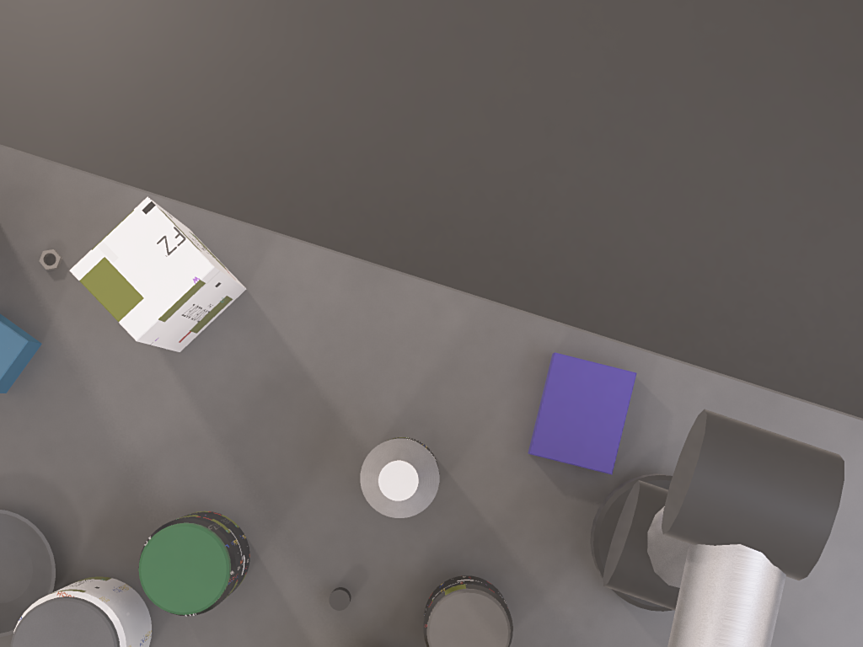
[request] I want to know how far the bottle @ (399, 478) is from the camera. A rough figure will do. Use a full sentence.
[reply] The camera sees the bottle @ (399, 478) at a depth of 4 ft.
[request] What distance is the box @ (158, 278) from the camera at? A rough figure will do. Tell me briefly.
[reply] Measured from the camera, the box @ (158, 278) is 4 ft away.
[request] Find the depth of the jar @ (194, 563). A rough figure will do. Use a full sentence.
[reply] The distance between the camera and the jar @ (194, 563) comes out to 4 ft.
